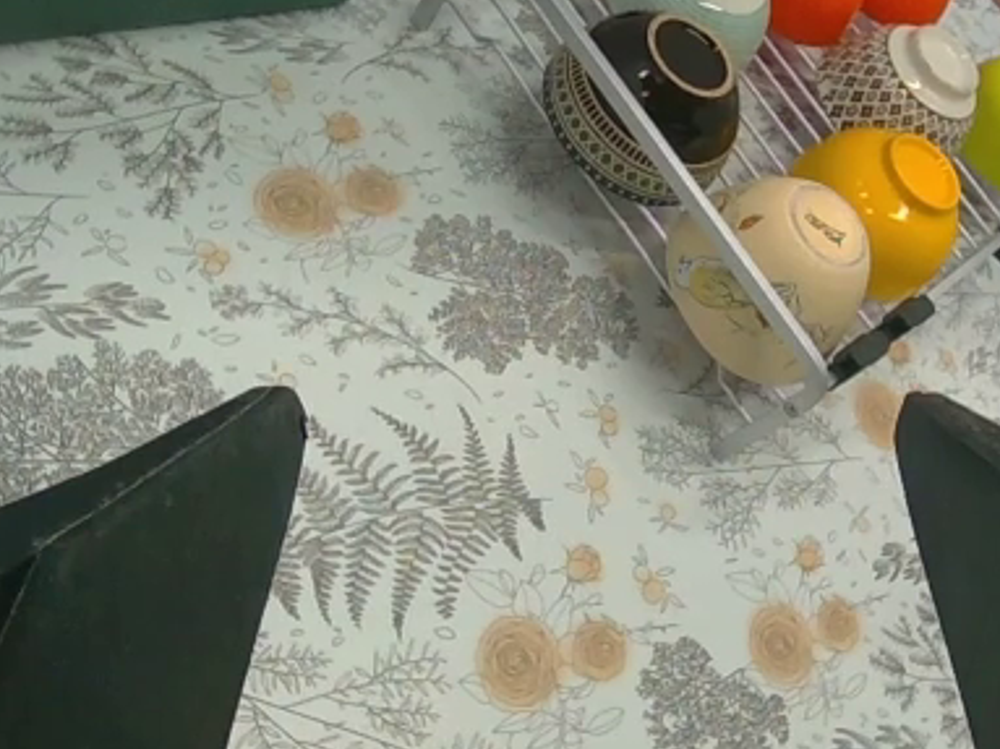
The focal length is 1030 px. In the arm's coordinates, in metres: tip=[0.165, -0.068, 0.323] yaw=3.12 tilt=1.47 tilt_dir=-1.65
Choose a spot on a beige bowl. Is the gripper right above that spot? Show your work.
Beige bowl: at (797, 228)
Going straight down, the gripper lands at: (180, 729)
Error right in the picture ≈ 0.215 m
Error up in the picture ≈ 0.231 m
Picture right, in the arm's axes = (cos(yaw), sin(yaw)) = (cos(3.12), sin(3.12)) = (-1.000, 0.022)
Picture up, in the arm's axes = (-sin(yaw), cos(yaw)) = (-0.022, -1.000)
Move = error right × picture right + error up × picture up = 0.215 × (-1.000, 0.022) + 0.231 × (-0.022, -1.000) = (-0.220, -0.226) m
Goal = tip + move = (0.165, -0.068) + (-0.220, -0.226) = (-0.055, -0.294) m
Distance to move = √((-0.220)² + (-0.226)²) = 0.315 m
Lined up (within 0.02 m)? 0.315 ≥ 0.02, so no
